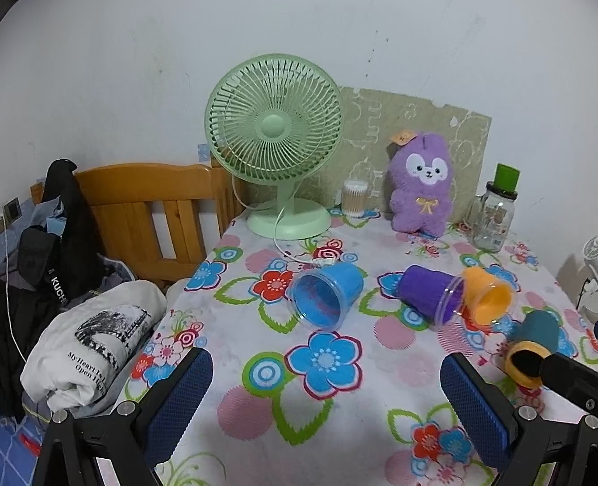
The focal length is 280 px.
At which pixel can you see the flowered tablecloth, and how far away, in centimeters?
[322,405], 23.2 centimeters

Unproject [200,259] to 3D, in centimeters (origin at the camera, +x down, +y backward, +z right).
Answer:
(4.2, -75.2, -28.2)

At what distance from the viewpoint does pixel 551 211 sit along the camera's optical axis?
534 mm

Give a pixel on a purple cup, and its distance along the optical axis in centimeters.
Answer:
(432,295), 29.9 centimeters

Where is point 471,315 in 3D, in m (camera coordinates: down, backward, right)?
(0.094, -0.308, 0.231)

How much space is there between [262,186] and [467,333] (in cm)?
53.6

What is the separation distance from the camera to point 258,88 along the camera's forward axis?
1.165 feet

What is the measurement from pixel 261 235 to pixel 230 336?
0.25 metres

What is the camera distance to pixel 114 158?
65.9 centimetres

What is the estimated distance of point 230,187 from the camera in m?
0.62

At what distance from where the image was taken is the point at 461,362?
0.284 feet

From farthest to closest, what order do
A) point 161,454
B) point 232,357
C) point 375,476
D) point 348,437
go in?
point 232,357, point 348,437, point 375,476, point 161,454

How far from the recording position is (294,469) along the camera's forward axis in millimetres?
175

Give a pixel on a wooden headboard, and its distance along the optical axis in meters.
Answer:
[152, 210], 0.713 meters

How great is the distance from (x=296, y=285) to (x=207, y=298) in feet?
0.45

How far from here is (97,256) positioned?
73.2 centimetres

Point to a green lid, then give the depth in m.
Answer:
[507, 178], 0.417 m

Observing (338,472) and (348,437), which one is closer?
(338,472)

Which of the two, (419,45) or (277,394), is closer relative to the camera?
(277,394)

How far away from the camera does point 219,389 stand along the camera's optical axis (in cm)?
24.7

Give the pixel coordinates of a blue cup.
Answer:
(326, 295)

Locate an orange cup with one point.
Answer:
(487, 295)

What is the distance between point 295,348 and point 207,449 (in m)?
0.15
